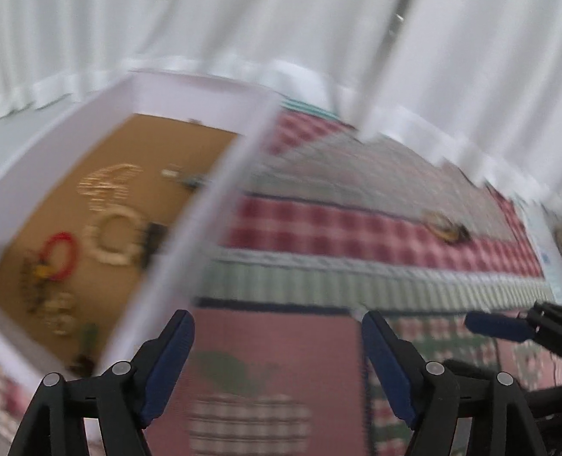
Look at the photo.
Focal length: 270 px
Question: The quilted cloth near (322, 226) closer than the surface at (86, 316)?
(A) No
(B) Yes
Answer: (A) No

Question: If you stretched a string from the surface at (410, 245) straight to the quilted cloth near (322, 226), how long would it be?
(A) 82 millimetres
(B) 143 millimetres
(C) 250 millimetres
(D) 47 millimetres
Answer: (B) 143 millimetres

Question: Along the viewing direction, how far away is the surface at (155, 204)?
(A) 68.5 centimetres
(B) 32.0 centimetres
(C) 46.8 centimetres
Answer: (B) 32.0 centimetres

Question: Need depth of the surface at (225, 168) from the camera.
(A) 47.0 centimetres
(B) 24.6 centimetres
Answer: (B) 24.6 centimetres

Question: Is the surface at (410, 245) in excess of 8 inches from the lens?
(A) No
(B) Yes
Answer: (B) Yes

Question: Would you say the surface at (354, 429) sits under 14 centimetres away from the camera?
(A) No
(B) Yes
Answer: (A) No

